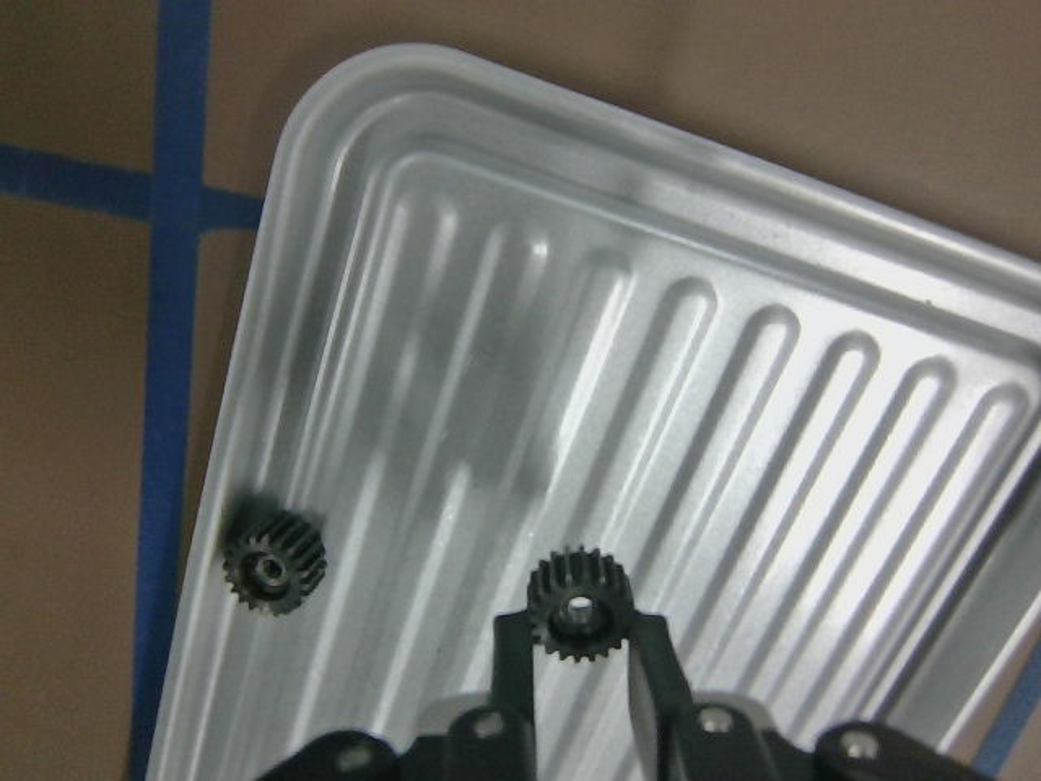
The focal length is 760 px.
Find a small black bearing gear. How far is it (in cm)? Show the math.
Position in the image: (579, 593)
Edges: (575, 552), (587, 657)
Apparent size = sqrt((587 - 575)^2 + (657 - 552)^2) = 106 px
True size ≈ 2.1 cm
Distance = focal length * true size / apparent size = 760 * 2.1 / 106 = 15.1 cm
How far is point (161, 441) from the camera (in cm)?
17.5
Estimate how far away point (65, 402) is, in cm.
17.2
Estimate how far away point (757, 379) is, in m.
0.173
